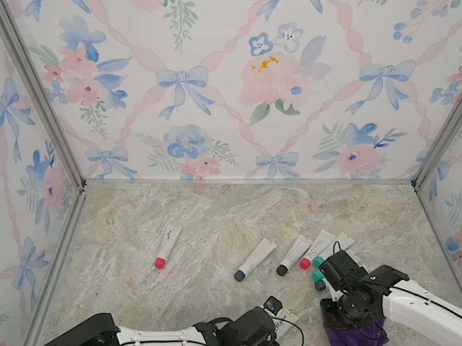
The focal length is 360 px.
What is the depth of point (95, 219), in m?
1.135
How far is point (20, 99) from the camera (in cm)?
93.6
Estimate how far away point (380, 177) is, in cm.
126.1
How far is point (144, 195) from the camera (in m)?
1.193
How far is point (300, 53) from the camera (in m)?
0.929
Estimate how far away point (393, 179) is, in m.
1.276
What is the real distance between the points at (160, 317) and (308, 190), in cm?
64.0
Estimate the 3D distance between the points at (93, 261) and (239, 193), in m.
0.510
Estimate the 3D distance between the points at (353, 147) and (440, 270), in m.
0.451
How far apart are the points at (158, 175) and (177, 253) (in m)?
0.337
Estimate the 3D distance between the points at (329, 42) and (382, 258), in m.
0.615
